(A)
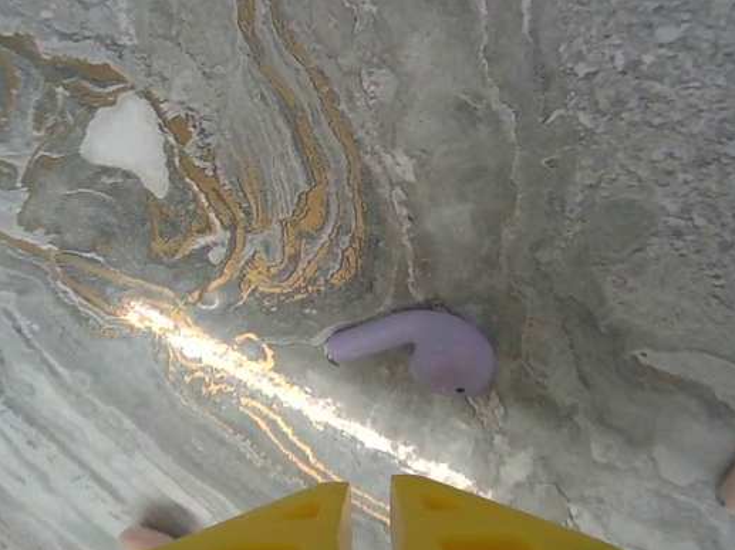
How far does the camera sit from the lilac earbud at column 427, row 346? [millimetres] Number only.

111

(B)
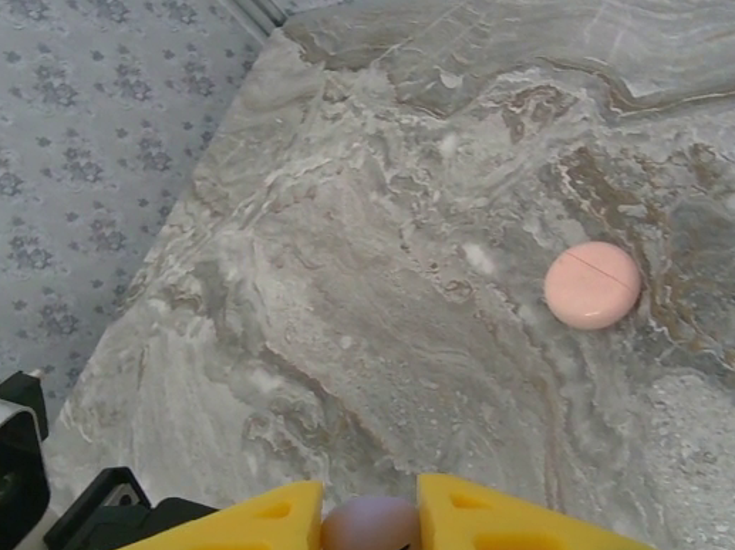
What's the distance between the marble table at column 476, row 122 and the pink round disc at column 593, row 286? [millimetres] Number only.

186

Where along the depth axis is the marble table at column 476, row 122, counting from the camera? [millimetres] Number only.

428

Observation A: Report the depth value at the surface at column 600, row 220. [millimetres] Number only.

100

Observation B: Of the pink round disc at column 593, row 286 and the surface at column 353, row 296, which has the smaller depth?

pink round disc at column 593, row 286

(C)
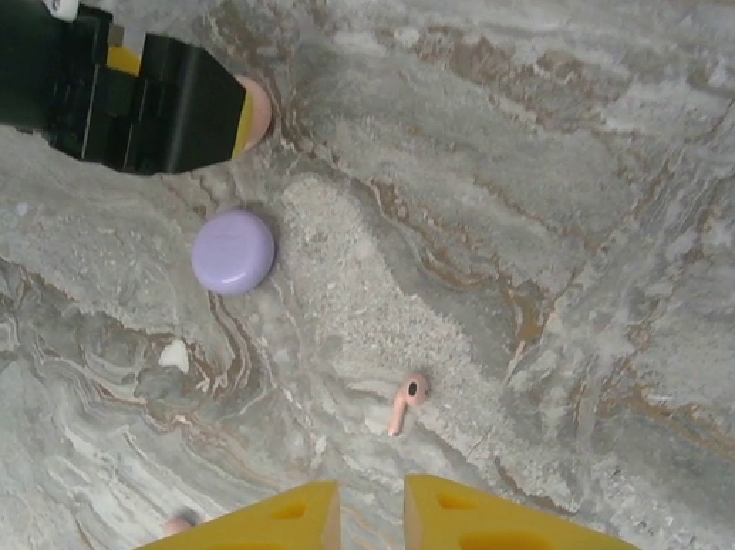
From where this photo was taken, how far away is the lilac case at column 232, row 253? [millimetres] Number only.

306

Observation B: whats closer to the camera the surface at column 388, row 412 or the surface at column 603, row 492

surface at column 603, row 492

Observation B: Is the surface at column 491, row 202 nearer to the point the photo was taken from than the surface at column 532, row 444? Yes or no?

No.

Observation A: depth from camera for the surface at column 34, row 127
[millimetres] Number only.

119

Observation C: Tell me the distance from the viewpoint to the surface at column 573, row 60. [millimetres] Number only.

301

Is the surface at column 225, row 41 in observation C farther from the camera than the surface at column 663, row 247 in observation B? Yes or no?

Yes.

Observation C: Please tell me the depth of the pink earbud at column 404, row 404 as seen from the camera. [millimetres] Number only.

271

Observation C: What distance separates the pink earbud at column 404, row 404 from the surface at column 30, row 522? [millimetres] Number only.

237

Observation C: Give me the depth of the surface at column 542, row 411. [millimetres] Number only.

255

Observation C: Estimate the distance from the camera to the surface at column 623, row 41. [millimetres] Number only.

295

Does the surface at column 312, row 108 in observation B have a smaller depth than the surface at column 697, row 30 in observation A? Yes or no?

No.

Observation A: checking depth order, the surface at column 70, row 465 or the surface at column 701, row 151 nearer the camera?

surface at column 701, row 151

